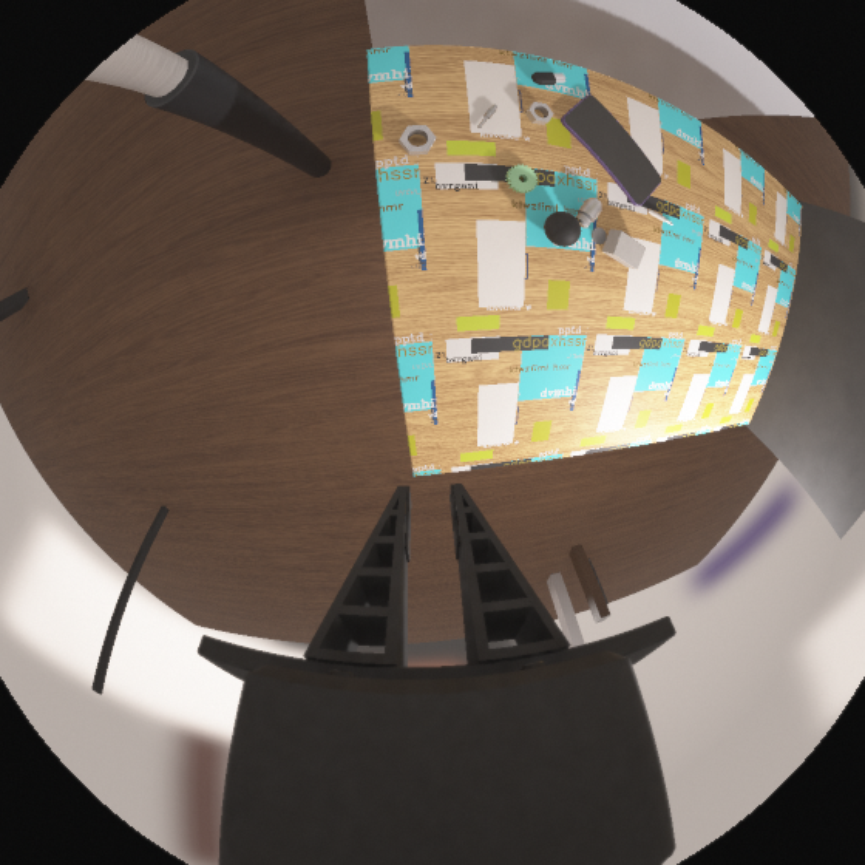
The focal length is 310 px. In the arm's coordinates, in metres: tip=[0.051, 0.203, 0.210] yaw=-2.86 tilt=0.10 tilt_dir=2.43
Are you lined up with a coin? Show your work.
Coin: pixel (598, 235)
Spot straight below the gripper: (410, 307)
Offset right in the image ≈ 0.235 m
Offset up in the image ≈ 0.105 m
Image right, in the arm's axes = (cos(yaw), sin(yaw)) = (cos(-2.86), sin(-2.86)) = (-0.961, -0.278)
Image up, in the arm's axes = (-sin(yaw), cos(yaw)) = (0.278, -0.961)
Move = offset right * image right + offset up * image up = 0.235 * (-0.961, -0.278) + 0.105 * (0.278, -0.961) = (-0.197, -0.166) m
Goal = tip + move = (0.051, 0.203) + (-0.197, -0.166) = (-0.146, 0.037) m
Distance to move = sqrt((-0.197)^2 + (-0.166)^2) = 0.258 m
Lined up (within 0.02 m)? 0.258 >= 0.02, so no
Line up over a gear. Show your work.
Gear: pixel (518, 183)
Spot straight below the gripper: (410, 307)
Offset right in the image ≈ 0.121 m
Offset up in the image ≈ 0.152 m
Image right, in the arm's axes = (cos(yaw), sin(yaw)) = (cos(-2.86), sin(-2.86)) = (-0.961, -0.278)
Image up, in the arm's axes = (-sin(yaw), cos(yaw)) = (0.278, -0.961)
Move = offset right * image right + offset up * image up = 0.121 * (-0.961, -0.278) + 0.152 * (0.278, -0.961) = (-0.074, -0.180) m
Goal = tip + move = (0.051, 0.203) + (-0.074, -0.180) = (-0.023, 0.023) m
Distance to move = sqrt((-0.074)^2 + (-0.180)^2) = 0.195 m
Lined up before moving (within 0.02 m)? 0.195 >= 0.02, so no
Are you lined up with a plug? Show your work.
Plug: pixel (589, 212)
Spot straight below the gripper: (410, 307)
Offset right in the image ≈ 0.206 m
Offset up in the image ≈ 0.130 m
Image right, in the arm's axes = (cos(yaw), sin(yaw)) = (cos(-2.86), sin(-2.86)) = (-0.961, -0.278)
Image up, in the arm's axes = (-sin(yaw), cos(yaw)) = (0.278, -0.961)
Move = offset right * image right + offset up * image up = 0.206 * (-0.961, -0.278) + 0.130 * (0.278, -0.961) = (-0.162, -0.182) m
Goal = tip + move = (0.051, 0.203) + (-0.162, -0.182) = (-0.111, 0.021) m
Distance to move = sqrt((-0.162)^2 + (-0.182)^2) = 0.244 m
Lined up (within 0.02 m)? 0.244 >= 0.02, so no
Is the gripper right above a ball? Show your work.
Ball: pixel (563, 229)
Spot straight below the gripper: (410, 307)
Offset right in the image ≈ 0.163 m
Offset up in the image ≈ 0.102 m
Image right, in the arm's axes = (cos(yaw), sin(yaw)) = (cos(-2.86), sin(-2.86)) = (-0.961, -0.278)
Image up, in the arm's axes = (-sin(yaw), cos(yaw)) = (0.278, -0.961)
Move = offset right * image right + offset up * image up = 0.163 * (-0.961, -0.278) + 0.102 * (0.278, -0.961) = (-0.128, -0.143) m
Goal = tip + move = (0.051, 0.203) + (-0.128, -0.143) = (-0.077, 0.060) m
Distance to move = sqrt((-0.128)^2 + (-0.143)^2) = 0.192 m
Lined up (within 0.02 m)? 0.192 >= 0.02, so no
